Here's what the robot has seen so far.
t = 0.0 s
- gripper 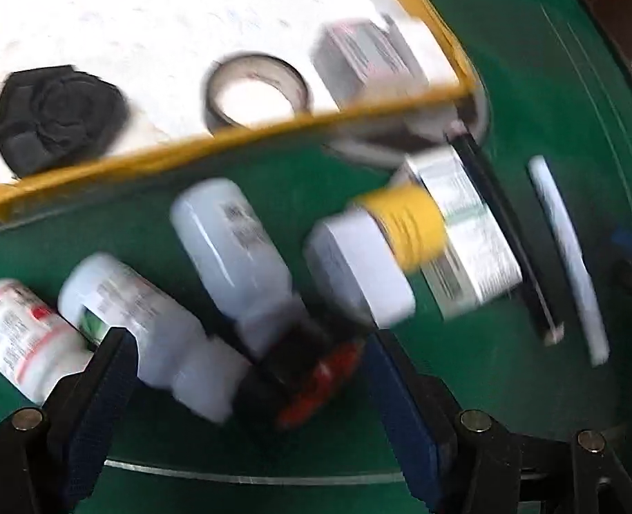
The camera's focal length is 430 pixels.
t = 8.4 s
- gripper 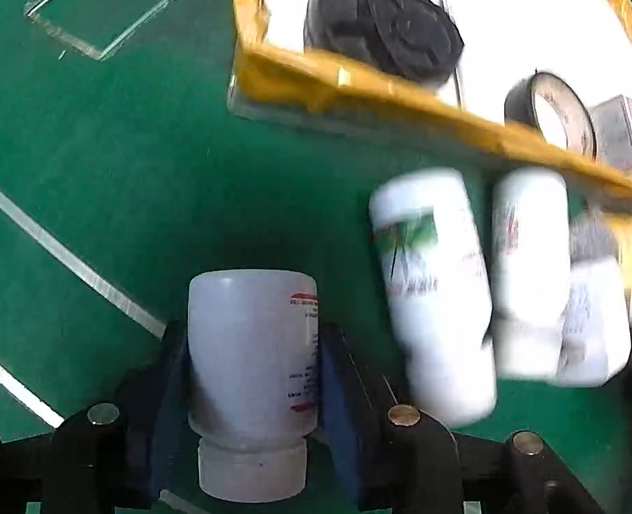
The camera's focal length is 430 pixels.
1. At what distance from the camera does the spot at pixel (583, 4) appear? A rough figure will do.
23 cm
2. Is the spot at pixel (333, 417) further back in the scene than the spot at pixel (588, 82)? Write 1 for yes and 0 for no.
0
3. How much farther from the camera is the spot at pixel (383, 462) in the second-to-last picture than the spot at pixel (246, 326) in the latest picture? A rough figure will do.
8 cm
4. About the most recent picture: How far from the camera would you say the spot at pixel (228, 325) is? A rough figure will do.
10 cm
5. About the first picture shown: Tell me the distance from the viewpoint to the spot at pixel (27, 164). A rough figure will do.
15 cm
